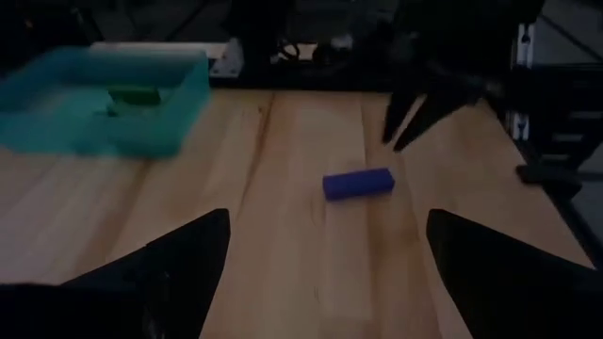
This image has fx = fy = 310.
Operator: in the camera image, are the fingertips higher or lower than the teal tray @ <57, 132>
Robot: lower
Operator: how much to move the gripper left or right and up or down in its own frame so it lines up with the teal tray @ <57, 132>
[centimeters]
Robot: left: 31.8; down: 2.6
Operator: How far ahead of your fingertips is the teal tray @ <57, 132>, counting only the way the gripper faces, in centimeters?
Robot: 27.2
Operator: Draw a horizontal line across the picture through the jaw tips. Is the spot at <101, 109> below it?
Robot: no
